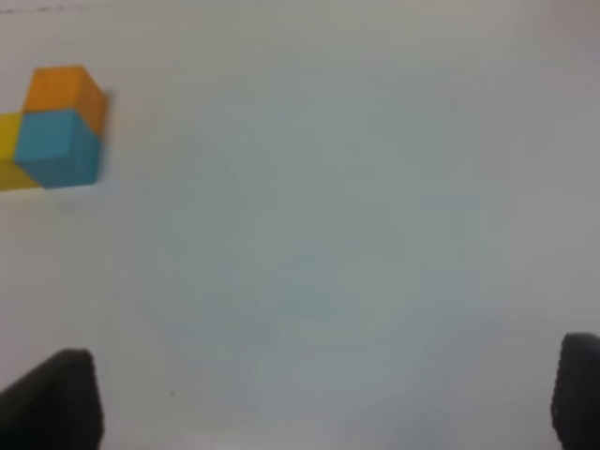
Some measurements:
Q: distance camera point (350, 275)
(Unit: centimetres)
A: 35.1 cm
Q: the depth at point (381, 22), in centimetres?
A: 45.8 cm
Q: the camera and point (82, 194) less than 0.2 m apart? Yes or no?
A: no
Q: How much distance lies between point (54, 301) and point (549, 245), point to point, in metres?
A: 0.308 m
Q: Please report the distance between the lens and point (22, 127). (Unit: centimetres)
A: 39.0 cm
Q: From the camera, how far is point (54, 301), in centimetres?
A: 36.0 cm
